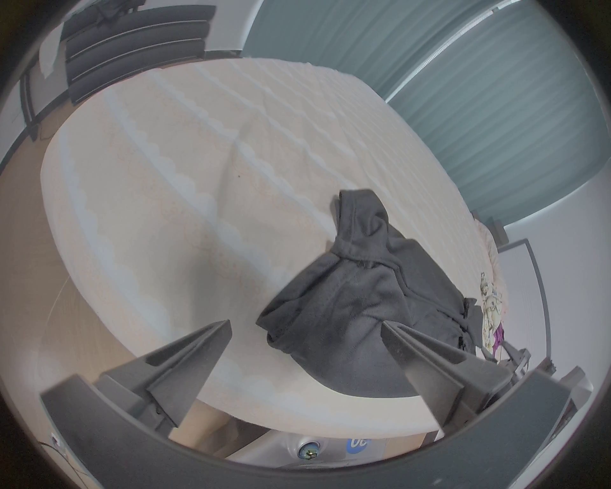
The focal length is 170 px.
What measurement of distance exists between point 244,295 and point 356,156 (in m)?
0.272

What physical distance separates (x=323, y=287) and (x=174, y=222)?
0.123 metres

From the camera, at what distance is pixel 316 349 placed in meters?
0.111

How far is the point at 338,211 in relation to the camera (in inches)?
6.91

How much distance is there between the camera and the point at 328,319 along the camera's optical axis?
0.401 feet

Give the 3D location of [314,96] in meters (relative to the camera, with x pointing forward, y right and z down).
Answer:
(0.296, 0.022, -0.337)

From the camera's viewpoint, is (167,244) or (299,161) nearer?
(167,244)

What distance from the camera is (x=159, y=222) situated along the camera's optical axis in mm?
95

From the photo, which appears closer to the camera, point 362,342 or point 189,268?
point 189,268

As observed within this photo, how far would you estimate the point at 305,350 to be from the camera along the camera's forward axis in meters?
0.109

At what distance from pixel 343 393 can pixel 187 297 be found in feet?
0.482

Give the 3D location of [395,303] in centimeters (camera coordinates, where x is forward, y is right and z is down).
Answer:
(15.2, 9.3, 6.1)

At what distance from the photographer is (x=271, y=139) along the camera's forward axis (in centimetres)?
17.9

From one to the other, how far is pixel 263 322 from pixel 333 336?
0.184 ft

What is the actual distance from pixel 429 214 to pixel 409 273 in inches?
10.14

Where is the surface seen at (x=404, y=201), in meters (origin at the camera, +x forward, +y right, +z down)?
(0.290, 0.196, -0.086)

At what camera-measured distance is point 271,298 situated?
0.390ft

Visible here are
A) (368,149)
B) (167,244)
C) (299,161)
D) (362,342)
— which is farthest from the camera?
(368,149)

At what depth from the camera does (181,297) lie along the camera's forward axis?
0.089 meters

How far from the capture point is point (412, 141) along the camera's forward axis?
62.8cm

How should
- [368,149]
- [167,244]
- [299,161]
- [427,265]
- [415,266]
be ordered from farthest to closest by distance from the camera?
[368,149] > [427,265] > [415,266] > [299,161] > [167,244]

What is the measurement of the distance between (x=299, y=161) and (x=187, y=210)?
0.445ft

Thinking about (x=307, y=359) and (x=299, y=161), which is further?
(x=299, y=161)
